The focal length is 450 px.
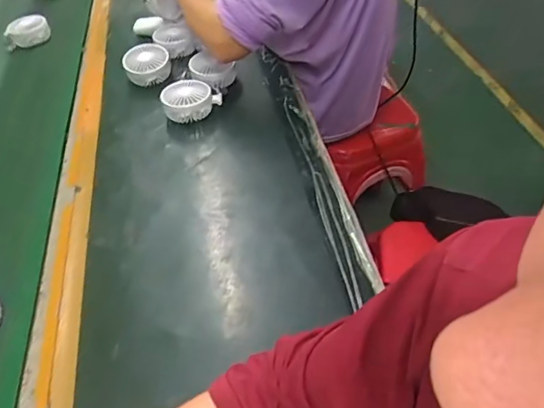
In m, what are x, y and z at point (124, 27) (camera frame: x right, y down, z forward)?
(-0.345, -0.411, 1.055)

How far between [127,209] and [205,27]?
0.320m

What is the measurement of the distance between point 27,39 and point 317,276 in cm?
92.5

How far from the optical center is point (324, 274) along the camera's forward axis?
566 millimetres

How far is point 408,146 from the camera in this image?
1.136 metres

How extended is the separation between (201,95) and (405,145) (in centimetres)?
56.6

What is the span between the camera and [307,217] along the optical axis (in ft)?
2.105

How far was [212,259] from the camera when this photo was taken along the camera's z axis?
60.8 cm

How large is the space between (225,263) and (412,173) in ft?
2.497

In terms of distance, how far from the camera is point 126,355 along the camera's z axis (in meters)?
0.539

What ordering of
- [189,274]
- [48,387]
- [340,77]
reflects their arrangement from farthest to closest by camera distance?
1. [340,77]
2. [189,274]
3. [48,387]

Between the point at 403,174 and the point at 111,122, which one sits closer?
the point at 111,122

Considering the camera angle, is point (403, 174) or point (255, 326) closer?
point (255, 326)

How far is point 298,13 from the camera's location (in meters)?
0.731

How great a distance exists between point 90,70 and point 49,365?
2.115ft

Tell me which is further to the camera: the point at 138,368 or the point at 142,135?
the point at 142,135

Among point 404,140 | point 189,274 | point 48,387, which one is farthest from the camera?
point 404,140

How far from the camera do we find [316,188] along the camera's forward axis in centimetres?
68.3

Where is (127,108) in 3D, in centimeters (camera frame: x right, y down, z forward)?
(-27.2, -17.9, 85.4)

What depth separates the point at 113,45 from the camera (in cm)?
103.9

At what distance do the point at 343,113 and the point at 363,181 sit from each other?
190 mm

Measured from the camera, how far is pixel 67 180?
71.3 centimetres

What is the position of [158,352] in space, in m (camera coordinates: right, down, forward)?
(-0.137, 0.180, 0.548)
